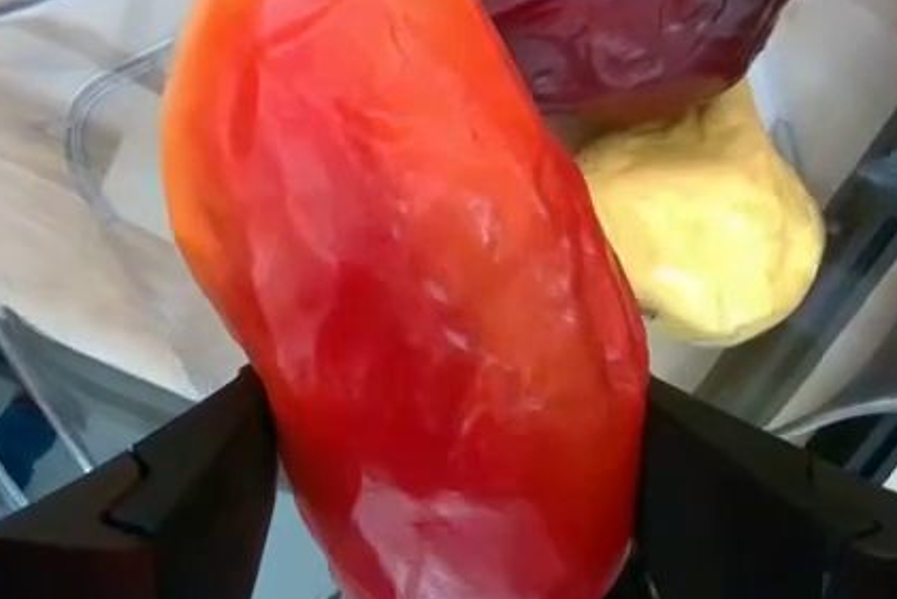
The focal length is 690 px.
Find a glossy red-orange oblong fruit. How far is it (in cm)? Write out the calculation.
Location: (410, 276)
Edges: (242, 347), (585, 189)
Span in the image = sqrt((585 - 242)^2 + (347 - 189)^2) = 378 px
Real span: about 4.8 cm
Distance from the camera = focal length * real span / span in the image = 690 * 4.8 / 378 = 8.8 cm
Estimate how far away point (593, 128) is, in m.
0.208
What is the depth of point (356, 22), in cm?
8.1
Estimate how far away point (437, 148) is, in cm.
8.1
